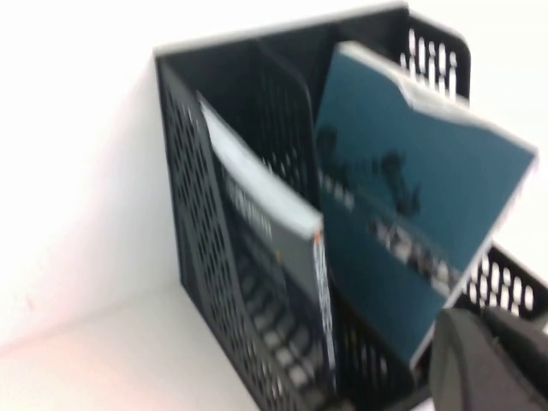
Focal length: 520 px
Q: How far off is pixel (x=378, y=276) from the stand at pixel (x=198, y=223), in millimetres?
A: 170
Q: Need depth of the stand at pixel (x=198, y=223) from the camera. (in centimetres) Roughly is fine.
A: 47
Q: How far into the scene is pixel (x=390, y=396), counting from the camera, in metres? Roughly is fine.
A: 0.41
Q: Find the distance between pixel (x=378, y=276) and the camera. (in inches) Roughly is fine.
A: 18
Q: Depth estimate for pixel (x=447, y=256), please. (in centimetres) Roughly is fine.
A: 39
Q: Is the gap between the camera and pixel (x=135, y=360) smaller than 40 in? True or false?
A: True.
